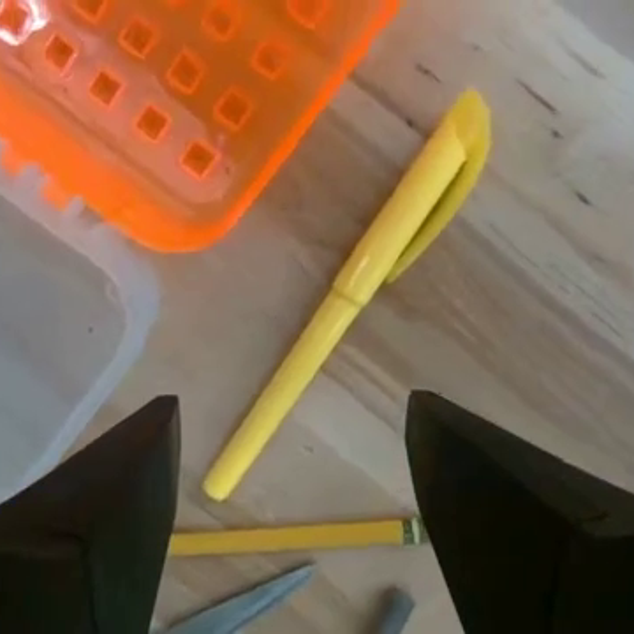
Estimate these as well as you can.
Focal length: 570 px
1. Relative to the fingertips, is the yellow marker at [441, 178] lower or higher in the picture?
Higher
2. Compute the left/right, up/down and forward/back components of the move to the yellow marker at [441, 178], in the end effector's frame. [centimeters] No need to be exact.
Right: 4 centimeters, then up: 4 centimeters, then forward: 6 centimeters
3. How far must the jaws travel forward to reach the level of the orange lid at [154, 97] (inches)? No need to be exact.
~3 inches
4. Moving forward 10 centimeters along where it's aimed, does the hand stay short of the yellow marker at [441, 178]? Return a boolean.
False
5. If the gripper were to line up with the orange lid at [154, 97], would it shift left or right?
Left
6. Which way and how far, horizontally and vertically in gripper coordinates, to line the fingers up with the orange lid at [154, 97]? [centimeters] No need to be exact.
Left: 4 centimeters, then up: 6 centimeters
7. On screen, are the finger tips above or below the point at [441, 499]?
Above
